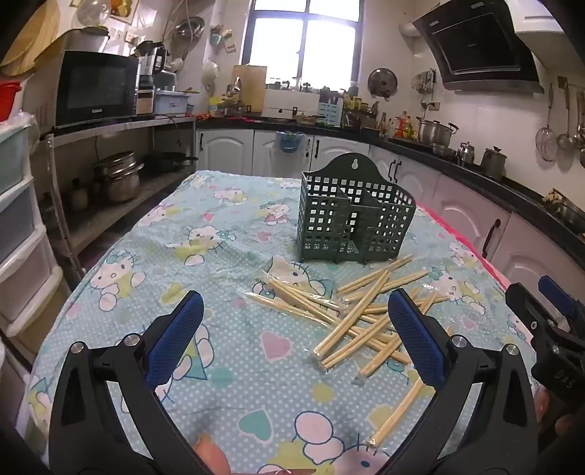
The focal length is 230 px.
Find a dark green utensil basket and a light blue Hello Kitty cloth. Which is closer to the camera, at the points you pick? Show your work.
Dark green utensil basket: pixel (380, 213), depth ~ 31.2 cm
Light blue Hello Kitty cloth: pixel (246, 384), depth ~ 16.2 cm
Comparison: 16.2 < 31.2
Closer to the camera: light blue Hello Kitty cloth
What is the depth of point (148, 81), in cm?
71.9
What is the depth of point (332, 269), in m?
0.327
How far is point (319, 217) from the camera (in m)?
0.311
